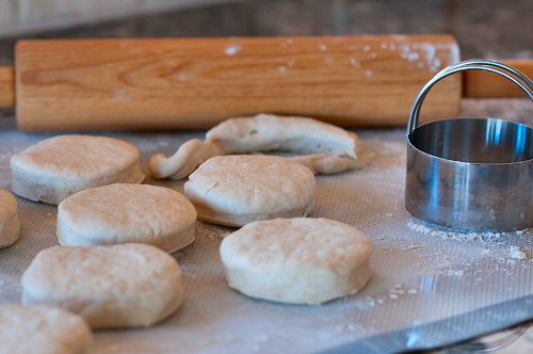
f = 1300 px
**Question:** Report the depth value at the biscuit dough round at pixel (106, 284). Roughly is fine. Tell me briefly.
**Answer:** The biscuit dough round at pixel (106, 284) appears at a camera distance of 22 inches.

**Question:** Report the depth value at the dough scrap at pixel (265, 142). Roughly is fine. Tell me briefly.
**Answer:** The dough scrap at pixel (265, 142) appears at a camera distance of 29 inches.

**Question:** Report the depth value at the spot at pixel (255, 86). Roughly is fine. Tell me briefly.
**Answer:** The spot at pixel (255, 86) appears at a camera distance of 30 inches.

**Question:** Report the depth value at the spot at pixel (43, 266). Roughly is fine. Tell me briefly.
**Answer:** The spot at pixel (43, 266) appears at a camera distance of 22 inches.

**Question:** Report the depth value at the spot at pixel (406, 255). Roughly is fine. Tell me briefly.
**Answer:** The spot at pixel (406, 255) appears at a camera distance of 24 inches.

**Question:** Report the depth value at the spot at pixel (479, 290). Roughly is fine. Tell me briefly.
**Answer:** The spot at pixel (479, 290) appears at a camera distance of 23 inches.

